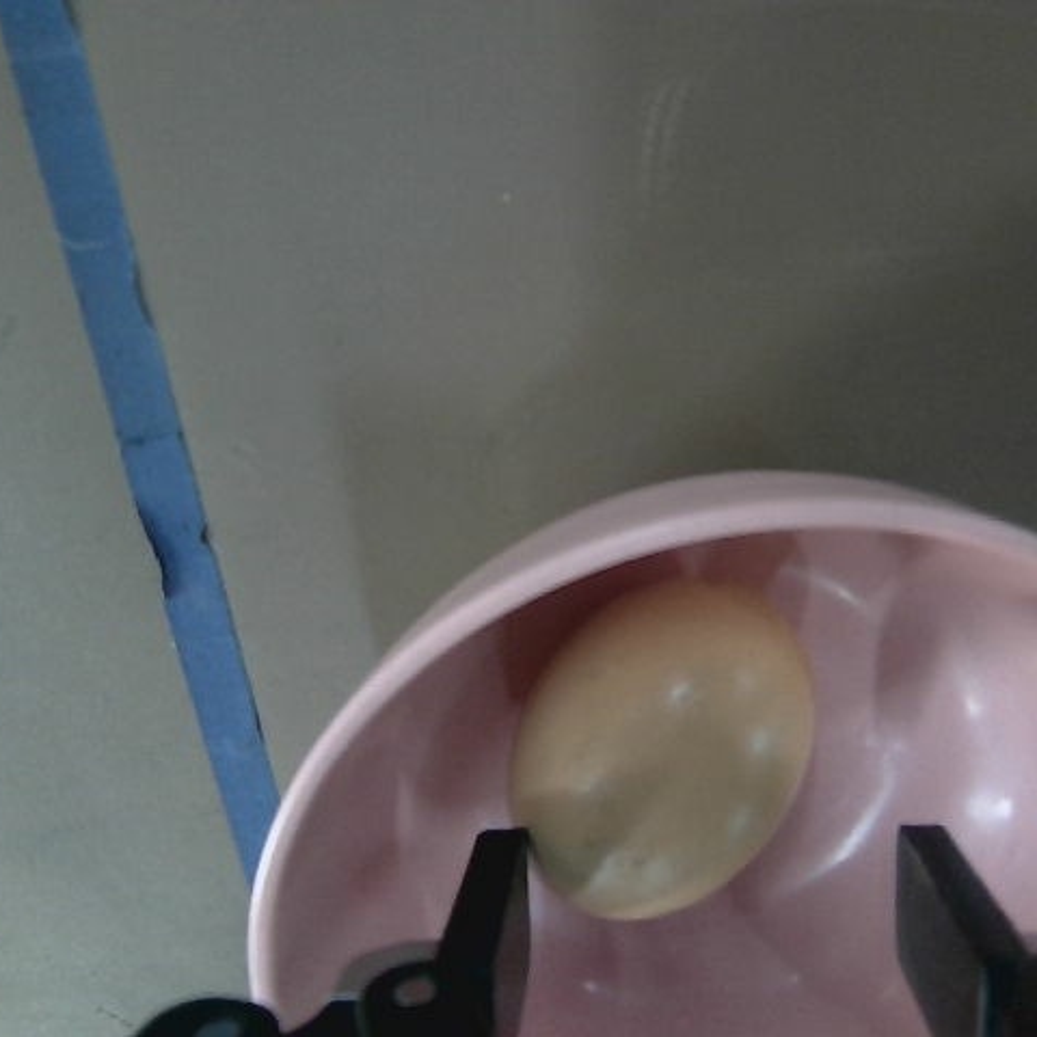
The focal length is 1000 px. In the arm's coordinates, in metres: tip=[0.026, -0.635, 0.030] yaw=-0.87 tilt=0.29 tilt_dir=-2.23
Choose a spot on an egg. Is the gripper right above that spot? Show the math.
Egg: pixel (664, 729)
Where the gripper would land: (687, 776)
Error right in the picture ≈ -0.008 m
Error up in the picture ≈ 0.034 m
Picture right, in the arm's axes = (cos(yaw), sin(yaw)) = (cos(-0.87), sin(-0.87)) = (0.645, -0.764)
Picture up, in the arm's axes = (-sin(yaw), cos(yaw)) = (0.764, 0.645)
Move = error right · picture right + error up · picture up = -0.008 · (0.645, -0.764) + 0.034 · (0.764, 0.645) = (0.021, 0.028) m
New position = tip + move = (0.026, -0.635) + (0.021, 0.028) = (0.047, -0.607) m
Length of the move = √(0.021² + 0.028²) = 0.035 m
Lined up (within 0.02 m)? 0.035 ≥ 0.02, so no
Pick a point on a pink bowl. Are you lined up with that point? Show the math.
Pink bowl: pixel (1009, 701)
Where the gripper would land: (687, 776)
Error right in the picture ≈ 0.048 m
Error up in the picture ≈ 0.027 m
Picture right, in the arm's axes = (cos(yaw), sin(yaw)) = (cos(-0.87), sin(-0.87)) = (0.645, -0.764)
Picture up, in the arm's axes = (-sin(yaw), cos(yaw)) = (0.764, 0.645)
Move = error right · picture right + error up · picture up = 0.048 · (0.645, -0.764) + 0.027 · (0.764, 0.645) = (0.052, -0.019) m
New position = tip + move = (0.026, -0.635) + (0.052, -0.019) = (0.078, -0.654) m
Length of the move = √(0.052² + (-0.019)²) = 0.055 m
Lined up (within 0.02 m)? 0.055 ≥ 0.02, so no
